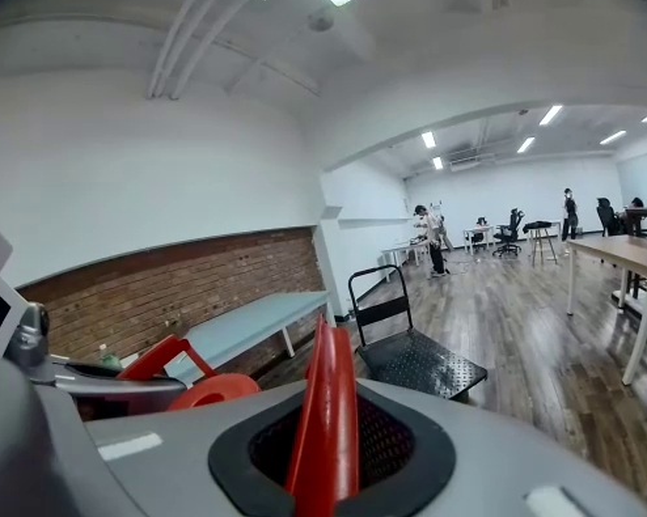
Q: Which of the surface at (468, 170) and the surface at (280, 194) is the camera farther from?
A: surface at (468, 170)
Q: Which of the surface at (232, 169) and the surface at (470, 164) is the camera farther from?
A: surface at (470, 164)
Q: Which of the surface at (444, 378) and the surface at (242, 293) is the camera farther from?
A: surface at (242, 293)
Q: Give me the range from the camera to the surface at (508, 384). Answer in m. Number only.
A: 0.78
